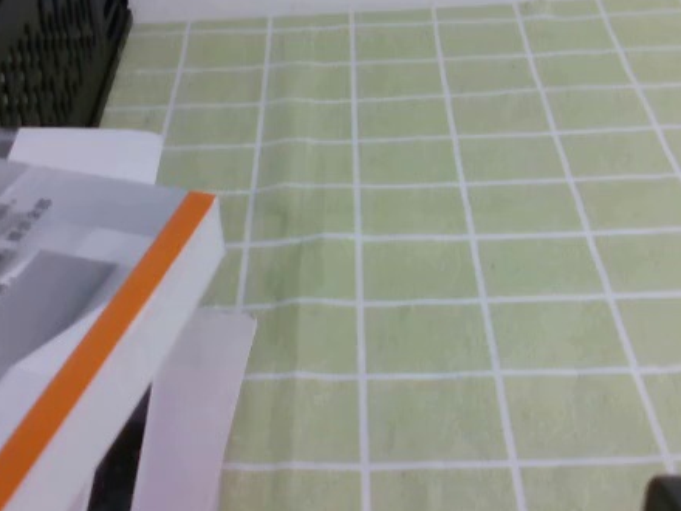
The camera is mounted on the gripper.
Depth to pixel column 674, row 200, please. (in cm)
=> 43.7 cm
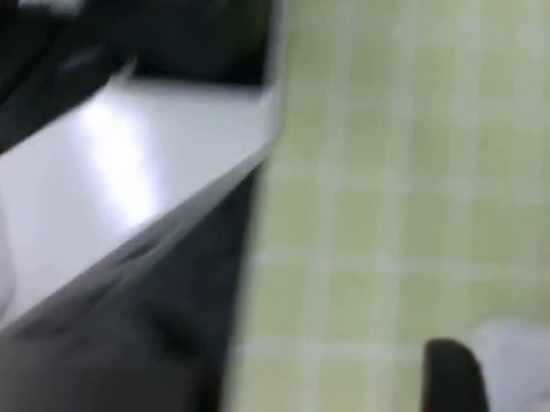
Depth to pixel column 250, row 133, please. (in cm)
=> 45.0 cm
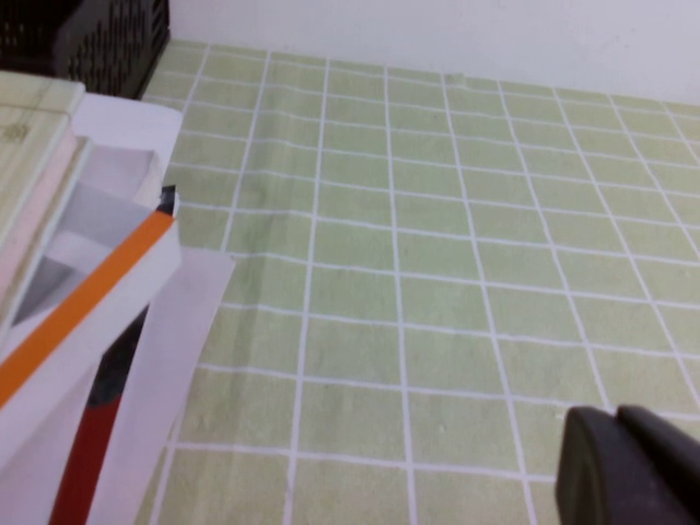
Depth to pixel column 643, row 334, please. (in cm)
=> 38.1 cm
